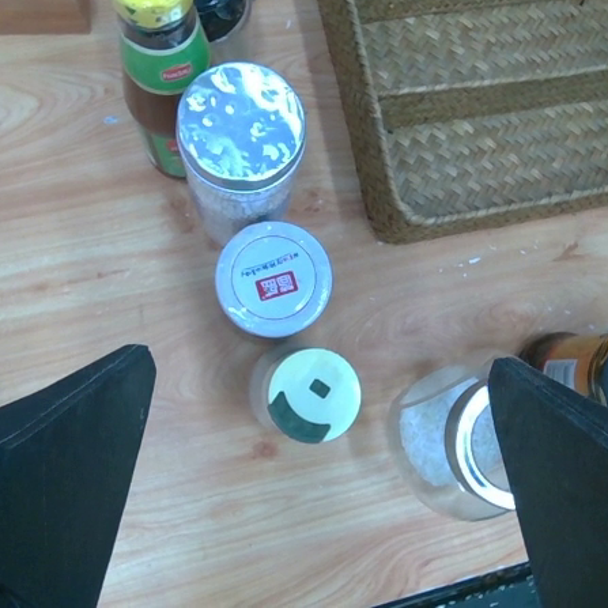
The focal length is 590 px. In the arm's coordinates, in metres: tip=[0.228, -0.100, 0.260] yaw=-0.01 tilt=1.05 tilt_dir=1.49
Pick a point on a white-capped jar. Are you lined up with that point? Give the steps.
White-capped jar: pixel (312, 392)
Spot straight below the gripper: (282, 375)
Error right in the picture ≈ 0.015 m
Error up in the picture ≈ -0.008 m
Picture right, in the arm's axes = (cos(yaw), sin(yaw)) = (cos(-0.01), sin(-0.01)) = (1.000, -0.010)
Picture up, in the arm's axes = (-sin(yaw), cos(yaw)) = (0.010, 1.000)
Move = error right * picture right + error up * picture up = 0.015 * (1.000, -0.010) + (-0.008) * (0.010, 1.000) = (0.015, -0.008) m
New position = tip + move = (0.228, -0.100) + (0.015, -0.008) = (0.243, -0.108) m
Length of the move = sqrt(0.015^2 + (-0.008)^2) = 0.017 m
Lined up (within 0.02 m)? 0.017 < 0.02, so yes
